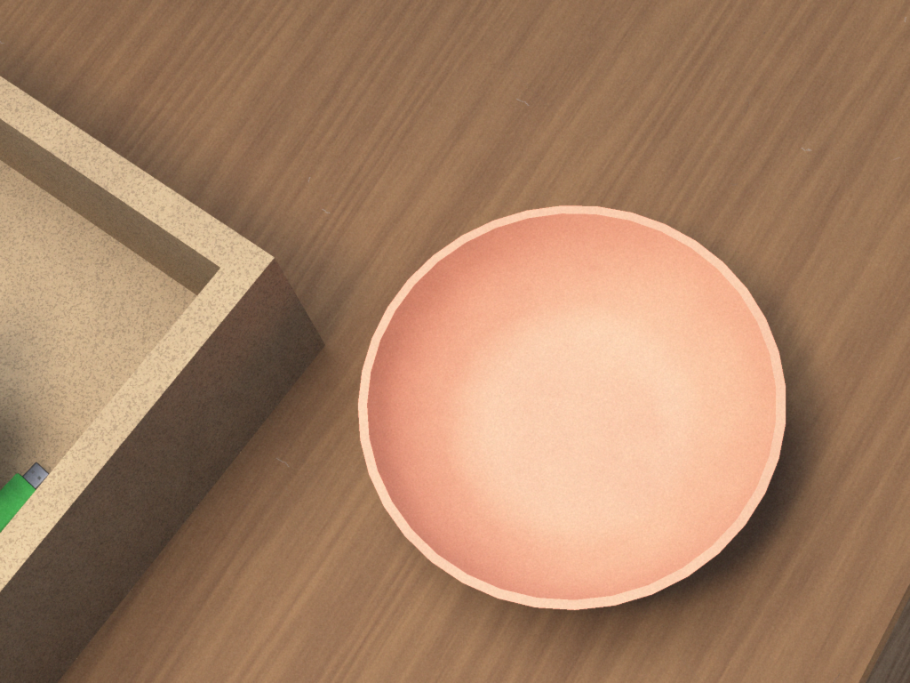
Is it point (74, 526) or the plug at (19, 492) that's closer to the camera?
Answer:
That's point (74, 526).
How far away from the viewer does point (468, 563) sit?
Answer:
43.6 cm or so.
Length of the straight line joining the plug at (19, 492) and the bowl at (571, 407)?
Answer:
Roughly 19.6 cm in a straight line.
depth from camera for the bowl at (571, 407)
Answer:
Close to 47.6 cm.
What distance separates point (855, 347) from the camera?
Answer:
47.5 cm or so.
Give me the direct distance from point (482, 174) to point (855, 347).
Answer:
Around 14.9 cm.
